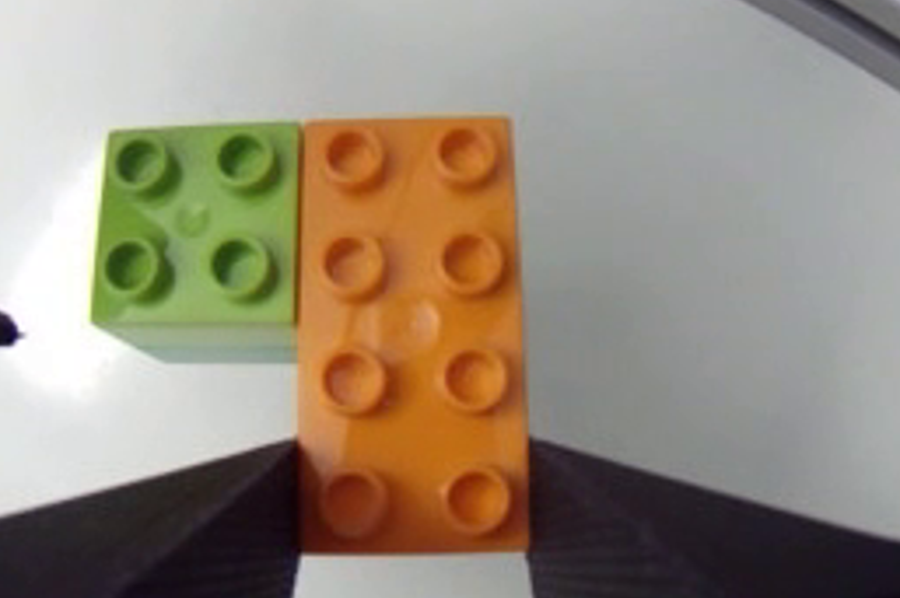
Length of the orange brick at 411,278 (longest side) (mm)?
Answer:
63 mm
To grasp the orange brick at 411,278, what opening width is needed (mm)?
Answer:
31 mm
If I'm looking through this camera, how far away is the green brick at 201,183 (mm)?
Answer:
120 mm
